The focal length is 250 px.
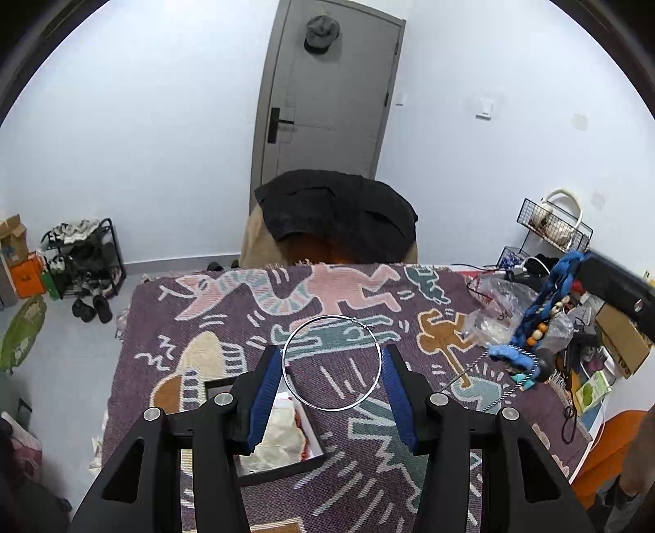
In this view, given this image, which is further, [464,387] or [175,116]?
[175,116]

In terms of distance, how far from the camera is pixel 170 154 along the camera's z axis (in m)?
1.149

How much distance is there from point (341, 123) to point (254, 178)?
68.2cm

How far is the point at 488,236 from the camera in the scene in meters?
0.931

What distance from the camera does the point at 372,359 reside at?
0.379m

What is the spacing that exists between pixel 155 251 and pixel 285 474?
179.2cm

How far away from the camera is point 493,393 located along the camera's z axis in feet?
1.116

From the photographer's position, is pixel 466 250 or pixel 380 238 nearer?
pixel 380 238

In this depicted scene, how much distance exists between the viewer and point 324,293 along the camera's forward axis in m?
0.487

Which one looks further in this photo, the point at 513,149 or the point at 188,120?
the point at 188,120

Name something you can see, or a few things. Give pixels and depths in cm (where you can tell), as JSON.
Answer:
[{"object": "bag", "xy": [497, 306], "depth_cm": 46.2}, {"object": "blue braided cord", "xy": [550, 295]}]

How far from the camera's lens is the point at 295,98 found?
121.5 centimetres

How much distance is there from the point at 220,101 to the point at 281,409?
1.574 metres

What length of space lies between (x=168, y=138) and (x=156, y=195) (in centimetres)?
37.6

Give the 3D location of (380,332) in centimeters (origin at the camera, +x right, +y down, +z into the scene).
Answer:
(8.8, 8.2, 43.2)

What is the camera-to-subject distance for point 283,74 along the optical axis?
108.6cm

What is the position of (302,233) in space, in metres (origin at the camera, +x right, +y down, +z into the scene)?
(-0.071, -0.133, 0.640)

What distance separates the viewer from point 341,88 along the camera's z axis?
1.252 meters
